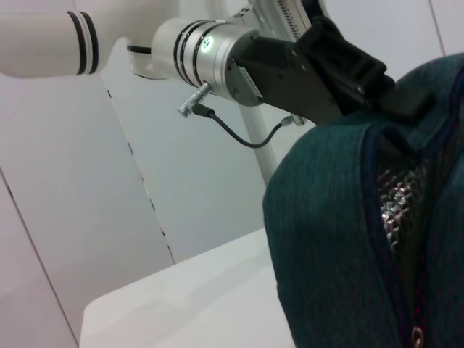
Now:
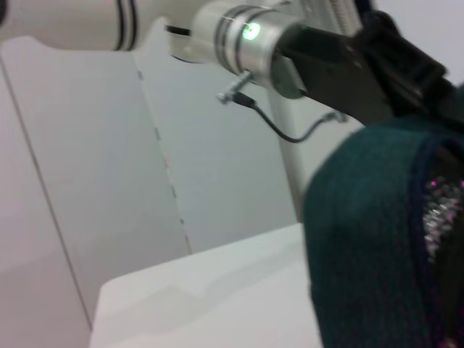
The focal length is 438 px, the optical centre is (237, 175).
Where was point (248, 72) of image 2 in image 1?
[206, 84]
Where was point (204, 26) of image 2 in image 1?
[164, 43]
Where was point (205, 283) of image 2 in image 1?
[188, 292]
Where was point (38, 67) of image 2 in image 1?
[4, 94]
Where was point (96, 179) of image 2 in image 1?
[72, 200]
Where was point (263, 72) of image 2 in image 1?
[220, 82]
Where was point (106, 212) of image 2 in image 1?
[85, 232]
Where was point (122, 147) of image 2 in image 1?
[97, 166]
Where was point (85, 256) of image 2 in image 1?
[68, 279]
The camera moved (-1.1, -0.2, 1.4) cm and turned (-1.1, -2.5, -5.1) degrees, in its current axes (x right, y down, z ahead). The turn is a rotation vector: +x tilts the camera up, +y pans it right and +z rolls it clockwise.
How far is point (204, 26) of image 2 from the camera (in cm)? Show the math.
Match in image 1: (164, 43)
Lens distortion: small
With the camera's turn undone = (164, 43) rotated by (1.1, 2.5, 5.1) degrees = (195, 29)
Parallax in x = 195 - 204 = -9 px, too small to triangulate
Depth ≈ 41.7 cm
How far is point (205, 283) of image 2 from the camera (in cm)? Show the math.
Match in image 1: (188, 292)
Lens distortion: small
With the camera's turn undone = (188, 292) rotated by (1.1, 2.5, 5.1) degrees = (198, 279)
Parallax in x = 198 - 205 = -7 px, too small to triangulate
Depth ≈ 61.8 cm
